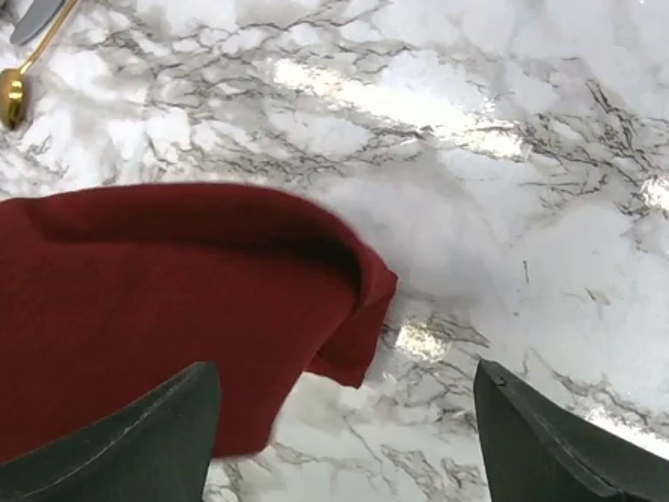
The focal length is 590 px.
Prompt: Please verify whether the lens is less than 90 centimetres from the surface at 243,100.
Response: Yes

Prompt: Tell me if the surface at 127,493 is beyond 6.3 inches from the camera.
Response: No

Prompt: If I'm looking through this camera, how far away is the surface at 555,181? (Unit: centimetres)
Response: 32.3 centimetres

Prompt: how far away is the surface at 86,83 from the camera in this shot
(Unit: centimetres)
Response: 48.1 centimetres

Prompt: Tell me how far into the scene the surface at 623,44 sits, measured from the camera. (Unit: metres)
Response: 0.305 metres

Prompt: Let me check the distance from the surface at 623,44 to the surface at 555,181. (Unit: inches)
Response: 3.0 inches

